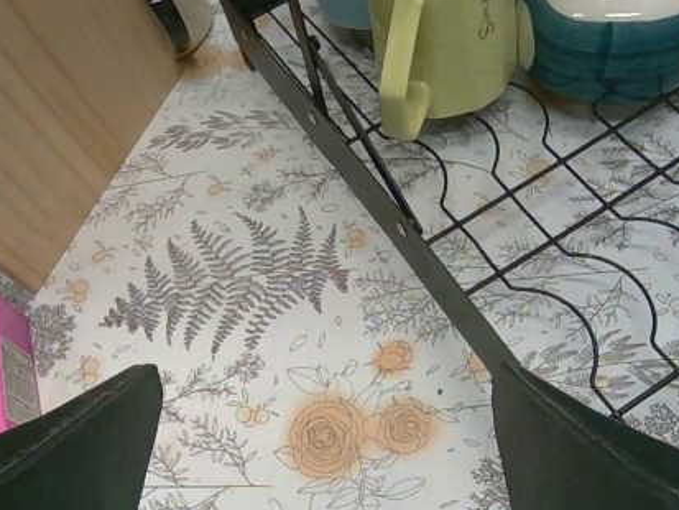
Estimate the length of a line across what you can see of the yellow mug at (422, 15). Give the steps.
Real span ≈ 7.5 cm
Edges: (373, 19), (514, 8)
Span in the image = √((514 - 373)² + (19 - 8)²) = 141 px
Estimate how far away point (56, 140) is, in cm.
40.4
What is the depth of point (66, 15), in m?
0.38
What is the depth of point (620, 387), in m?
0.32
